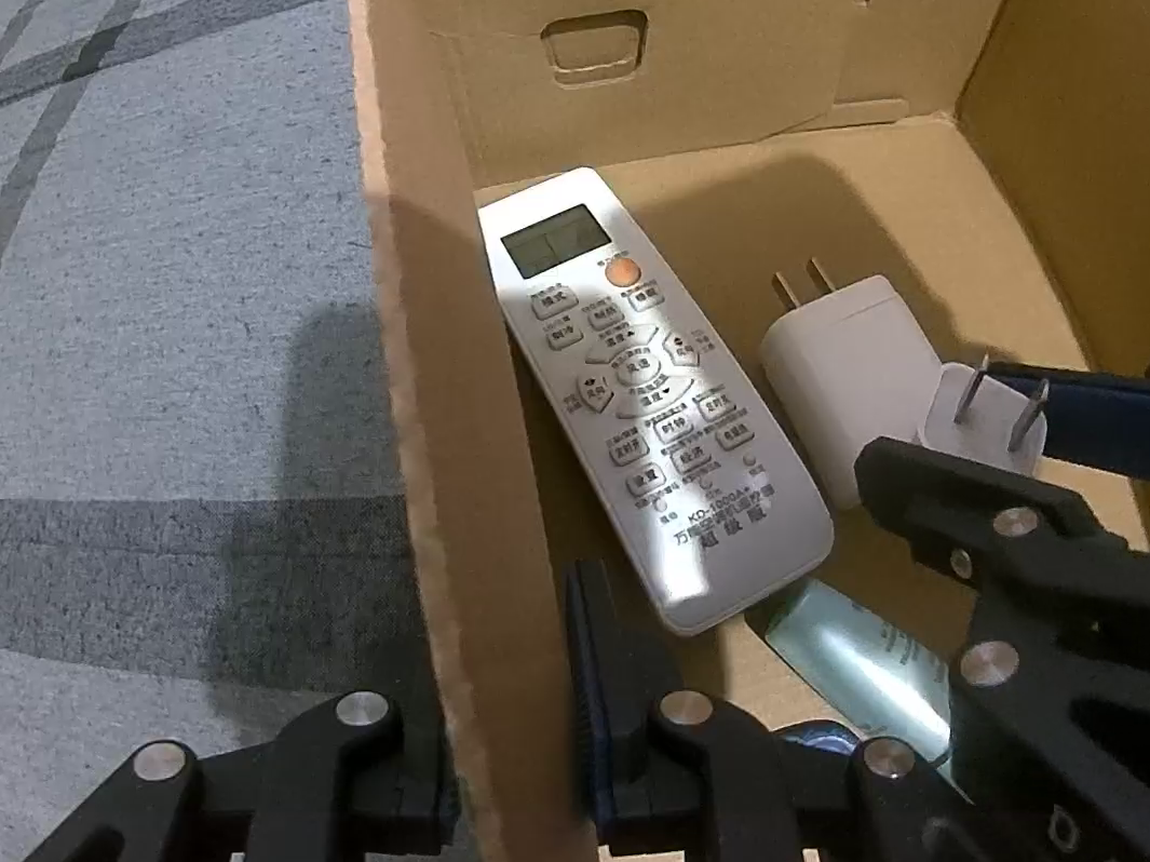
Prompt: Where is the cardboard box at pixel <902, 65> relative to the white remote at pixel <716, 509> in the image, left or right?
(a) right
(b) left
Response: (a)

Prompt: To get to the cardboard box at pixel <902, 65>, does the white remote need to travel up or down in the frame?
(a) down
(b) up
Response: (b)

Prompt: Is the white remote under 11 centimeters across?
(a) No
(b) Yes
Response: (b)

